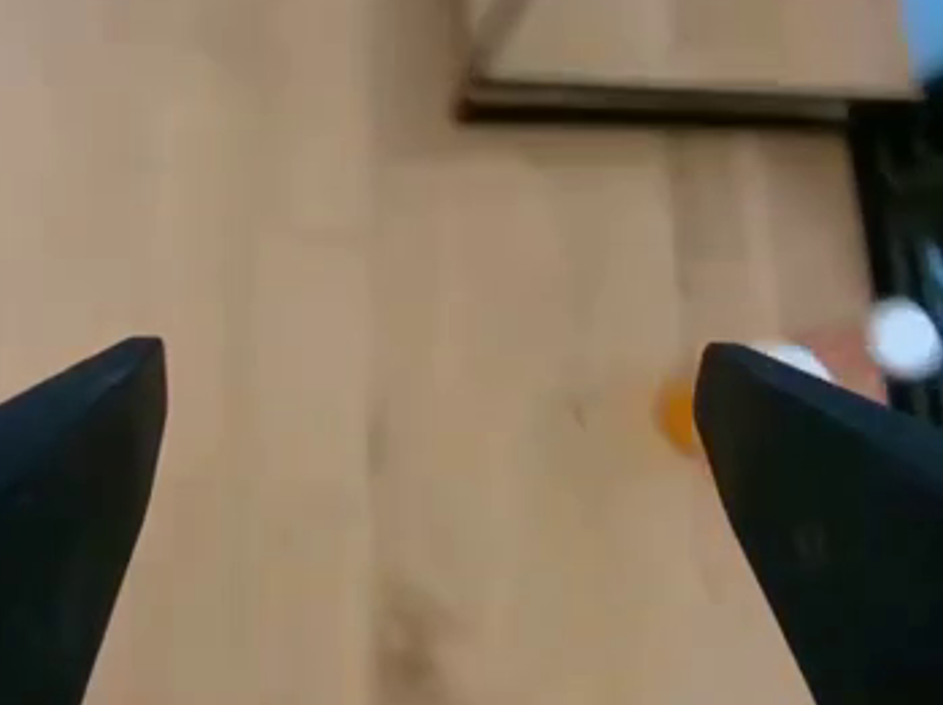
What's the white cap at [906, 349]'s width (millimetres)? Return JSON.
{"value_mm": 28}
